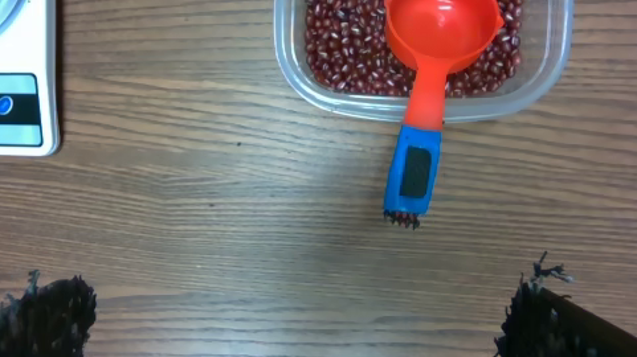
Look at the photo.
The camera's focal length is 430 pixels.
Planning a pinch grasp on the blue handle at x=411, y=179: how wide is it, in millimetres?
About 23 mm.
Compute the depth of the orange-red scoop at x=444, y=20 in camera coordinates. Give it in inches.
About 11 in.
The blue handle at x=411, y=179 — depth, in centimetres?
About 22 cm.
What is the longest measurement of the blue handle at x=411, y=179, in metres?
About 0.04 m.
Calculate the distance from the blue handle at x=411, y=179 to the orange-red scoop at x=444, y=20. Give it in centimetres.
About 11 cm.
